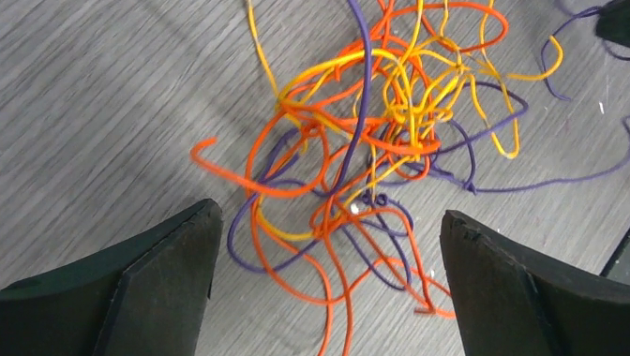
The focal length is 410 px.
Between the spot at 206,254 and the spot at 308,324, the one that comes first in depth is the spot at 206,254.
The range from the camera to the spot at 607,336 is 0.057 metres.
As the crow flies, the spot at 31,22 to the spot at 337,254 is 0.141 metres.
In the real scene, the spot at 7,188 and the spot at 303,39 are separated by 0.114 metres, point to point.
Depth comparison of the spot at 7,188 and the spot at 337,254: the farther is the spot at 337,254.
